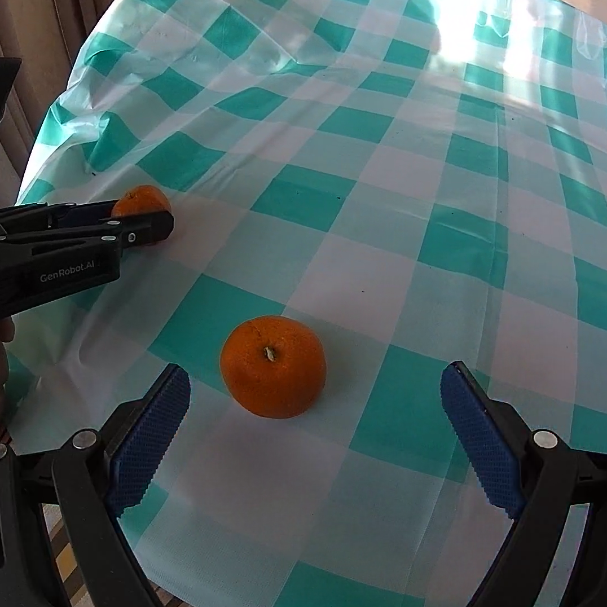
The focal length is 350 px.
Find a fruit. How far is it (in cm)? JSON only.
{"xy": [271, 358], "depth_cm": 12.7}
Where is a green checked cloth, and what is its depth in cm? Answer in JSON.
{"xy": [418, 159], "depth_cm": 26.2}
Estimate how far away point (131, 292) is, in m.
0.190
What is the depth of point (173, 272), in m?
0.199
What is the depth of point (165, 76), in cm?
33.2
